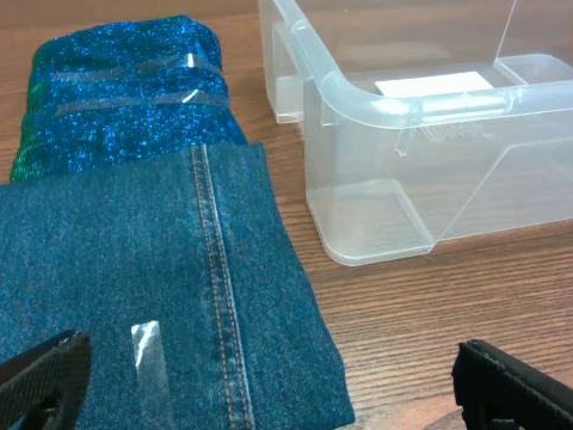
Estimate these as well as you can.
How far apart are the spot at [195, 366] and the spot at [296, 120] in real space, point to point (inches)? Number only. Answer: 9.8
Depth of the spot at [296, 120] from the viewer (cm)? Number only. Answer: 36.9
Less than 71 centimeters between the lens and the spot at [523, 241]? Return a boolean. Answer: True
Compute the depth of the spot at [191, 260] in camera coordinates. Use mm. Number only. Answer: 230
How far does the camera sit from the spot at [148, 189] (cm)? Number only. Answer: 26.6
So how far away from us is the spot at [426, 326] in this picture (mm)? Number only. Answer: 240
